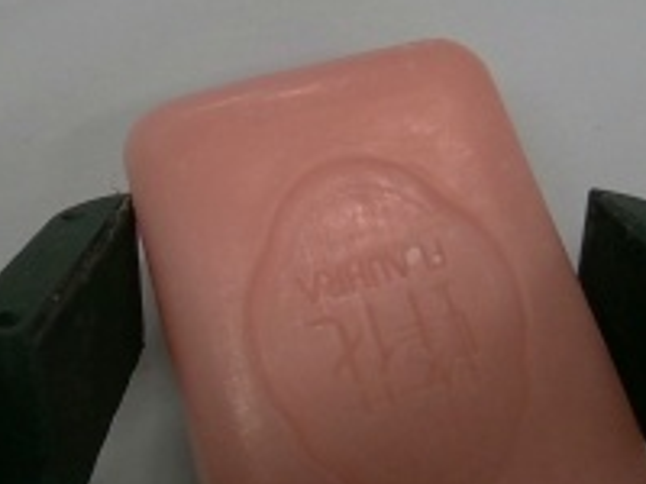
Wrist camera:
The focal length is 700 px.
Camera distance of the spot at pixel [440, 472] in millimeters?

82 mm

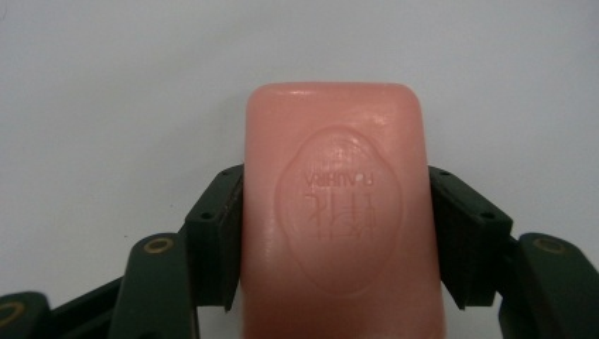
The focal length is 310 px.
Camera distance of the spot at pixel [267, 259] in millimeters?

75 mm

